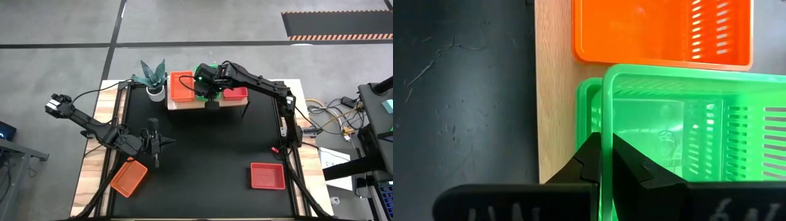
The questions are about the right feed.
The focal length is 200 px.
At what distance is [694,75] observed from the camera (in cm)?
10.0

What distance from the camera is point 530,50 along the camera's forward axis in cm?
30.8

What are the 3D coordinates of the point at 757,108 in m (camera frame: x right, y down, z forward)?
(0.147, -0.001, 0.175)

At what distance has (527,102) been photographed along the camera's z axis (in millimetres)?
310

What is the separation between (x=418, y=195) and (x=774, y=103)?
414 mm

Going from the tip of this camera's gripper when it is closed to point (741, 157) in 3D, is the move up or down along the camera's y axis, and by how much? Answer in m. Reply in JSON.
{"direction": "down", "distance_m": 0.027}

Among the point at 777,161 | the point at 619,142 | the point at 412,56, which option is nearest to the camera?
the point at 619,142

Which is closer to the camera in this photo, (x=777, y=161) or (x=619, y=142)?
(x=619, y=142)

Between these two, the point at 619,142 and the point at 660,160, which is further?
the point at 660,160

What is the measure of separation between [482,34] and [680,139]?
0.958 ft

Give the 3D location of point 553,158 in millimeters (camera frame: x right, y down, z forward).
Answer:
(-33, 45, 186)

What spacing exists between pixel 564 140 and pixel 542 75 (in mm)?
62

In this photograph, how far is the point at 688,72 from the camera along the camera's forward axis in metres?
0.099

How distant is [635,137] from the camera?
0.588ft

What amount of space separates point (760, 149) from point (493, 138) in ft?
1.034

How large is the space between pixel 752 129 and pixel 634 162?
16.8 cm

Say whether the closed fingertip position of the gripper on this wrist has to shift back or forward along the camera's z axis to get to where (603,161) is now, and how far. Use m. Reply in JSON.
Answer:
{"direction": "back", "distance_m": 0.022}

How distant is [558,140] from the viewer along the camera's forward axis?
0.187 meters

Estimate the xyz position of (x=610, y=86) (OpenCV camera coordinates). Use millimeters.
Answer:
(9, -10, 89)

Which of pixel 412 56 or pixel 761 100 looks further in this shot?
pixel 412 56

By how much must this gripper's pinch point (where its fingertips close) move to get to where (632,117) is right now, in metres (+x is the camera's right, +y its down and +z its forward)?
(0.027, -0.012, 0.069)

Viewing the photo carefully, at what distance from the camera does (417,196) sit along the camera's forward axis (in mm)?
270

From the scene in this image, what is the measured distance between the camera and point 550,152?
0.185m

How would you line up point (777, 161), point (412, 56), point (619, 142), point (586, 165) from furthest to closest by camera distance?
point (412, 56), point (777, 161), point (619, 142), point (586, 165)

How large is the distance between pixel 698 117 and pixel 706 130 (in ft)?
0.053

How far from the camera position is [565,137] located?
0.618 ft

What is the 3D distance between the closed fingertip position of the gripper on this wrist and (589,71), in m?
0.101
